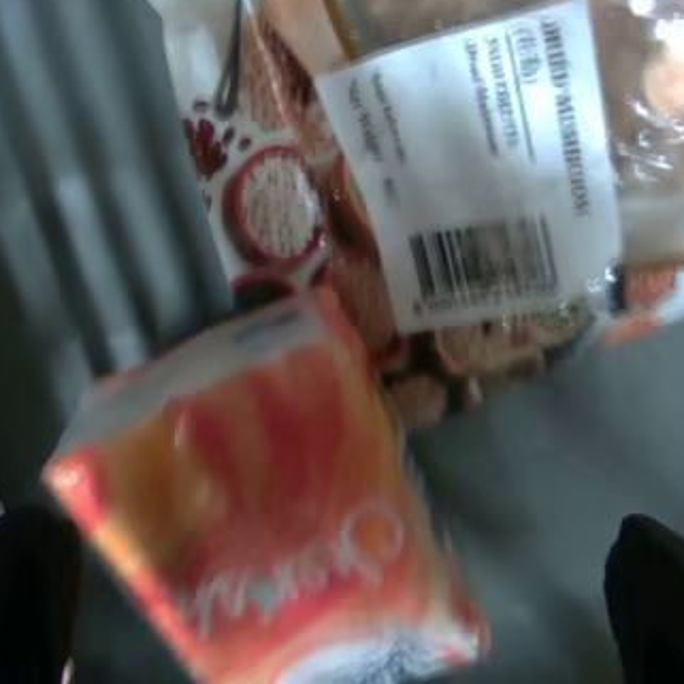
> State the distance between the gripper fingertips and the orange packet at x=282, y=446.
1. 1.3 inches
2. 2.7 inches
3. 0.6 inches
3.
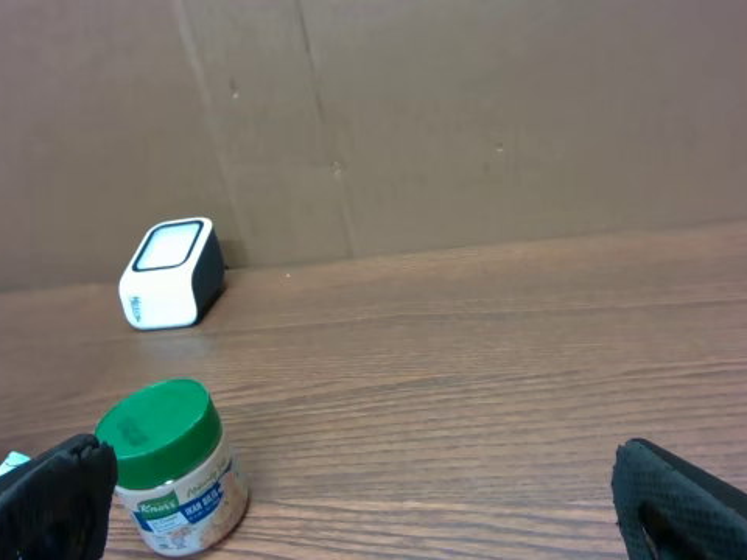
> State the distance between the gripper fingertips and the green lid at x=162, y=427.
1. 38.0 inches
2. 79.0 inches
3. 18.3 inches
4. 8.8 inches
4.
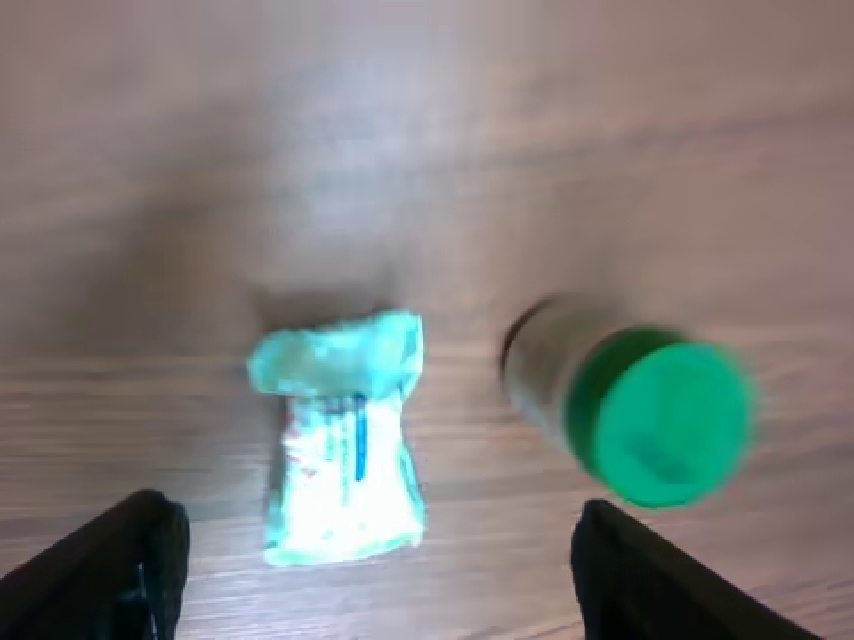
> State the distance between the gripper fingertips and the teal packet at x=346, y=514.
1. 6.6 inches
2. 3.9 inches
1.
